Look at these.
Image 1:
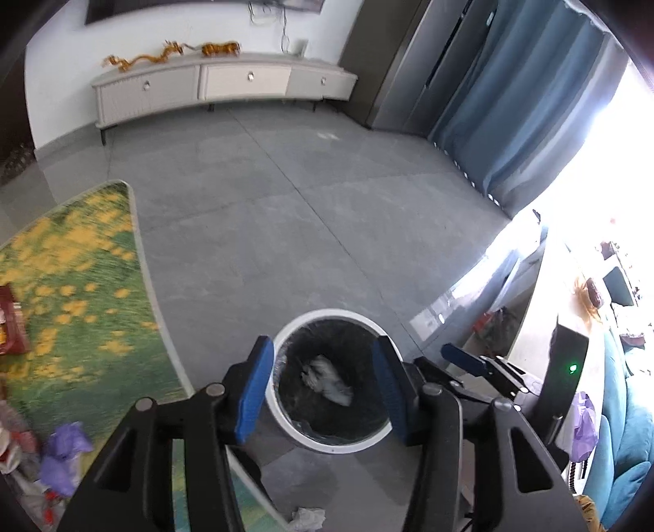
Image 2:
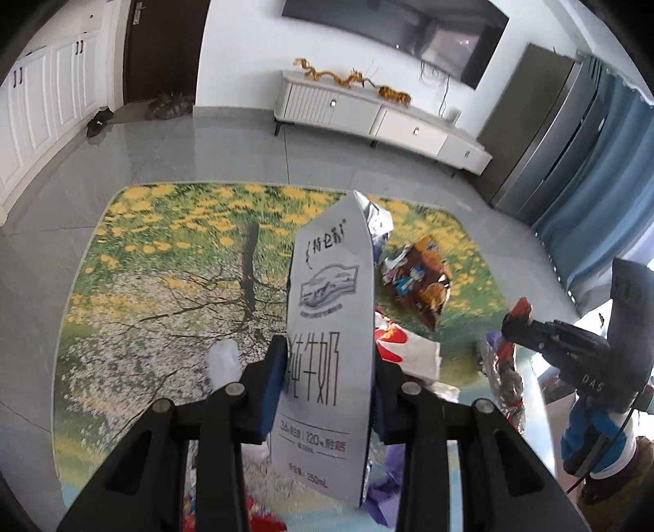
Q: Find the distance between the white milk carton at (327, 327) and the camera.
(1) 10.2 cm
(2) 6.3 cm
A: 1
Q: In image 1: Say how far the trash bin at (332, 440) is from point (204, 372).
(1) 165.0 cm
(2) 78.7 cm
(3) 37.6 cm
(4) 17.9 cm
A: 3
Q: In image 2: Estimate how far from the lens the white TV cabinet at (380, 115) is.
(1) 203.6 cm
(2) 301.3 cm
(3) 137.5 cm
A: 3
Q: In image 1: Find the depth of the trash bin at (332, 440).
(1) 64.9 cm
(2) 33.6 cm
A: 2
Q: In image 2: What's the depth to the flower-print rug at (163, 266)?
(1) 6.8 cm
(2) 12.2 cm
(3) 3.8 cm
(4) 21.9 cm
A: 4
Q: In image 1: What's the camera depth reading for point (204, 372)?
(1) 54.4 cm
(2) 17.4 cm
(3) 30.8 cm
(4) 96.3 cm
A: 1
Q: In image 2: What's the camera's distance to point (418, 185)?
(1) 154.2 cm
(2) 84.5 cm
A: 1
